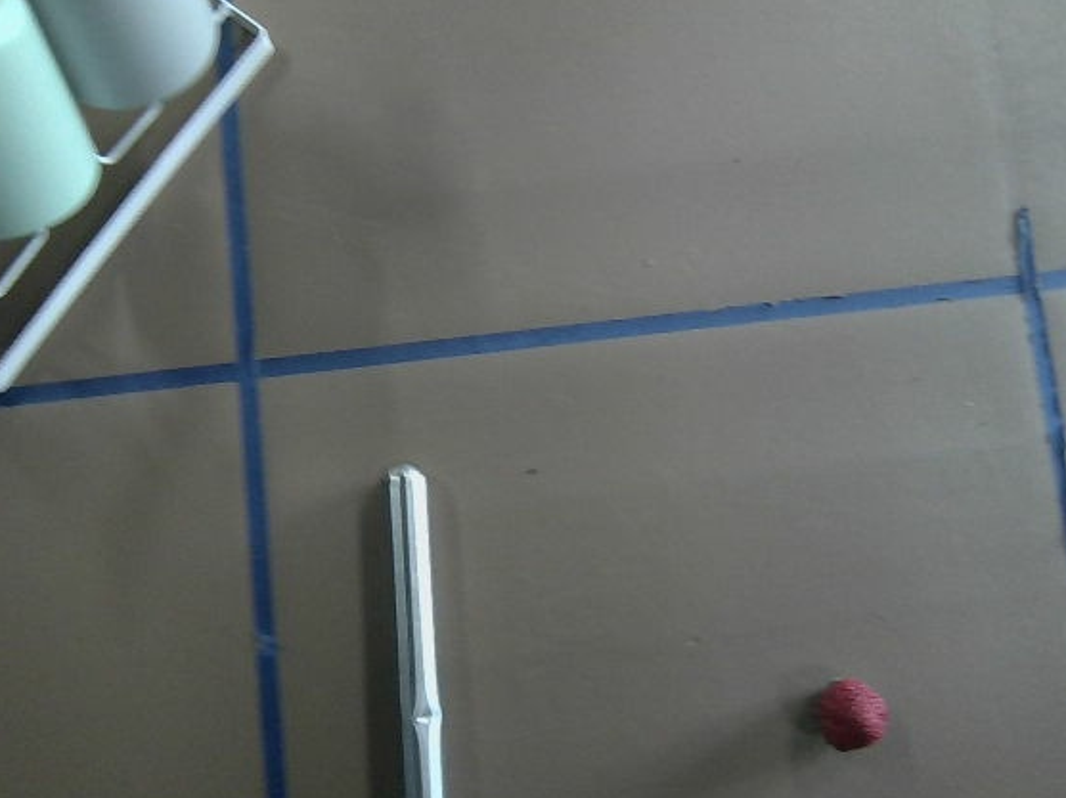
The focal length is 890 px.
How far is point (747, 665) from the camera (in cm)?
43.0
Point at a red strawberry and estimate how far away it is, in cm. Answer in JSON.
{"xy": [852, 712], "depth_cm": 40.2}
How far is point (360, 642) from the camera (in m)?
0.43
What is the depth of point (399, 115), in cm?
45.8
